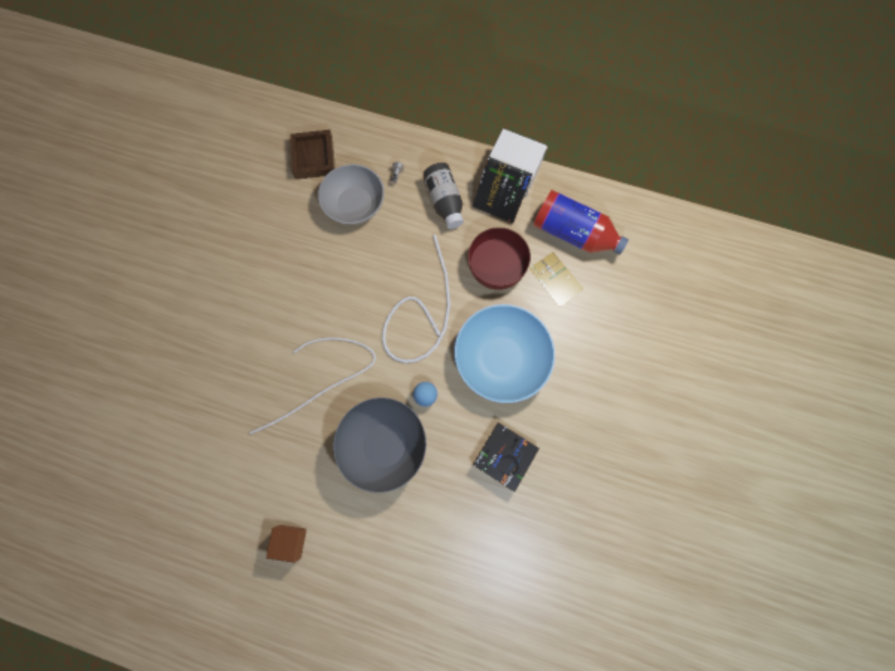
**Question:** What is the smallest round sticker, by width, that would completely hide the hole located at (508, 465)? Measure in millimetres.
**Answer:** 31

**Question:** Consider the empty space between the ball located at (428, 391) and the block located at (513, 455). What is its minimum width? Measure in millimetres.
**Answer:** 101

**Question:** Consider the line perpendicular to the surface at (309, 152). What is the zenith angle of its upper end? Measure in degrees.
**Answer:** 0

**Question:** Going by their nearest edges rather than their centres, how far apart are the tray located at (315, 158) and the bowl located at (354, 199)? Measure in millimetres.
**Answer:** 15

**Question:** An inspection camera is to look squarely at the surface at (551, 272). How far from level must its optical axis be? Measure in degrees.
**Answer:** 90

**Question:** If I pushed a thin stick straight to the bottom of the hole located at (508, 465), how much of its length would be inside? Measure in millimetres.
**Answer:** 8

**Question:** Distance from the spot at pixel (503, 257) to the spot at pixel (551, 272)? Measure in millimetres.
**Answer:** 87

